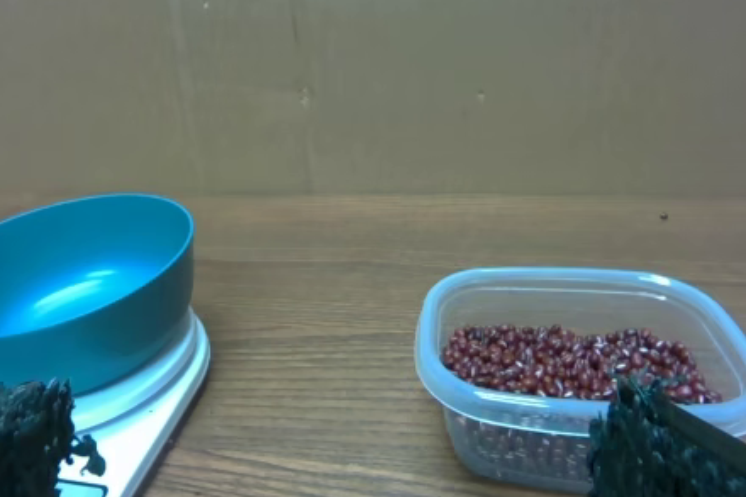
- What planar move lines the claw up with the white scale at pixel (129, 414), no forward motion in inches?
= left 4.9, then down 6.6
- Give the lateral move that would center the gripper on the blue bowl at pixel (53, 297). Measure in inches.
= left 8.3
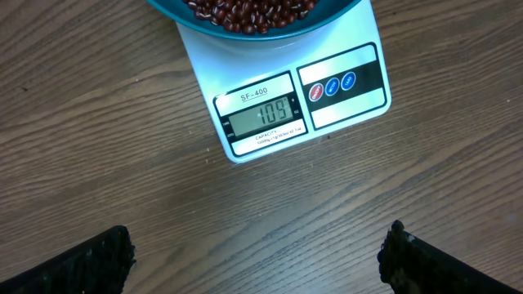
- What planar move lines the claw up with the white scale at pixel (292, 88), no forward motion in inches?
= right 1.0, then up 0.7
